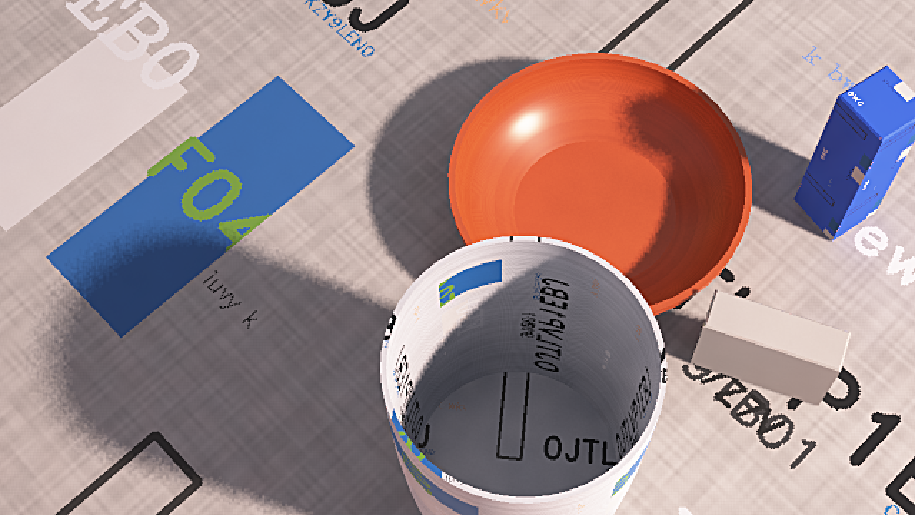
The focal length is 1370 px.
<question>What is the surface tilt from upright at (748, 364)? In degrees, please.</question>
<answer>Around 0°.</answer>
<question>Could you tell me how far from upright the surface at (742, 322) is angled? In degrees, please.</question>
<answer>Around 90°.</answer>
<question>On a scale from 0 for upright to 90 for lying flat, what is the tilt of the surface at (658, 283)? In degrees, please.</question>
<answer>Around 58°.</answer>
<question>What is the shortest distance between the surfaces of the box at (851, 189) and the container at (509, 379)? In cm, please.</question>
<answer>Around 12.8 cm.</answer>
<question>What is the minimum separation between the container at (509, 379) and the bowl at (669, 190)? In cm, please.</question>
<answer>Around 1.3 cm.</answer>
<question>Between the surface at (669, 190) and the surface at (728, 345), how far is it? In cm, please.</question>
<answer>Around 9.1 cm.</answer>
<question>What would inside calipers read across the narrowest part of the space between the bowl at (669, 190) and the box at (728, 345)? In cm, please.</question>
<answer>Around 0.6 cm.</answer>
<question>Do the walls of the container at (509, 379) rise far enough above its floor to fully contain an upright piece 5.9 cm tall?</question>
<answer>Yes.</answer>
